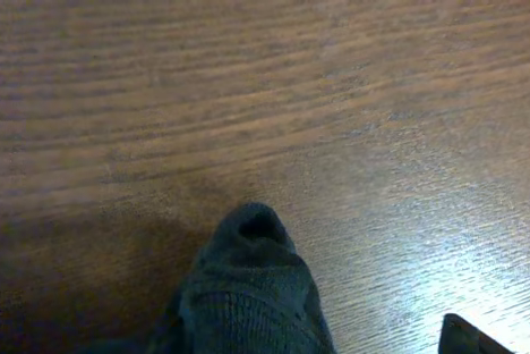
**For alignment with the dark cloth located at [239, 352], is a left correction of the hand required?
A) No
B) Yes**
B) Yes

